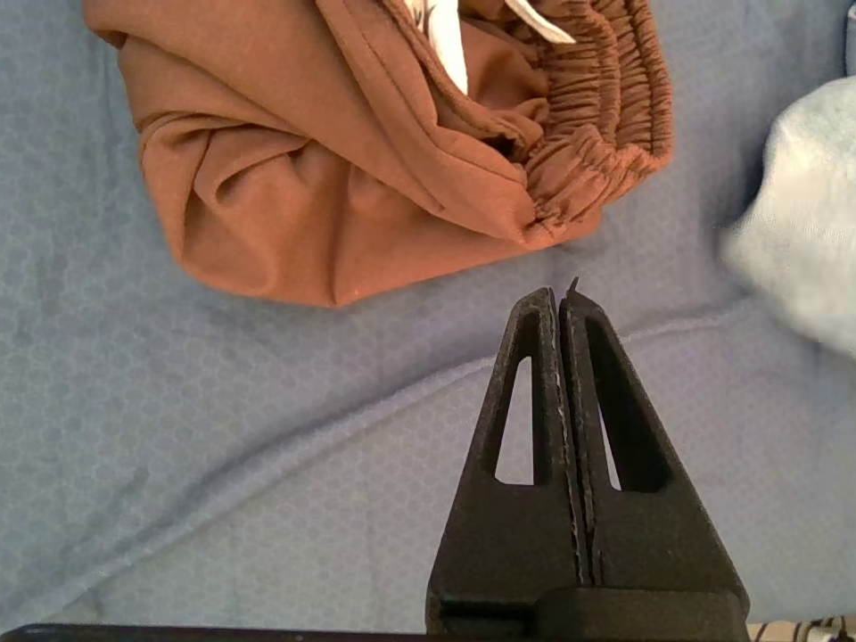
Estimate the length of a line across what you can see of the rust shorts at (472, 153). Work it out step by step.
Physical span ≈ 20.6 cm
Endpoints: (139, 153), (671, 153)
Span in the image = 671 - 139 = 532 px
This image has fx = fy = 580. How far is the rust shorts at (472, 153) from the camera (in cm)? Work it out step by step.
Distance = focal length * physical span / span in the image = 580 * 20.6 / 532 = 22.5 cm
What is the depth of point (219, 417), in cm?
24.8
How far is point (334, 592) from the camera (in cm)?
27.3
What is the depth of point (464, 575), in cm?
6.8
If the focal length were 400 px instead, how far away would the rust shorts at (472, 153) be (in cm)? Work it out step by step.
Distance = focal length * physical span / span in the image = 400 * 20.6 / 532 = 15.5 cm
